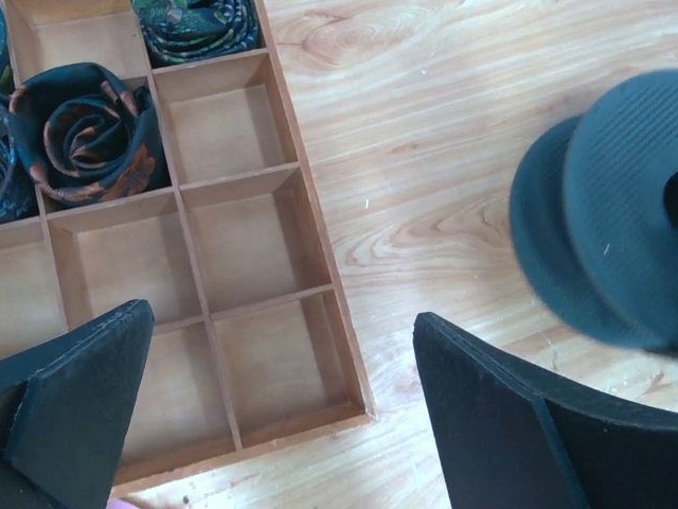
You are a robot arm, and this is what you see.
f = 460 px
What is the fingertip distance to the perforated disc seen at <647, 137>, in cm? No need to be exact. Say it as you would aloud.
Thirty-two centimetres.

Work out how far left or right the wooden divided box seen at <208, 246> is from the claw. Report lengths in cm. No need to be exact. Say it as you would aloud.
Six centimetres to the left.

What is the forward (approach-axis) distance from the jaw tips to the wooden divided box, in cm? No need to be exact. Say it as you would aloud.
Fourteen centimetres.

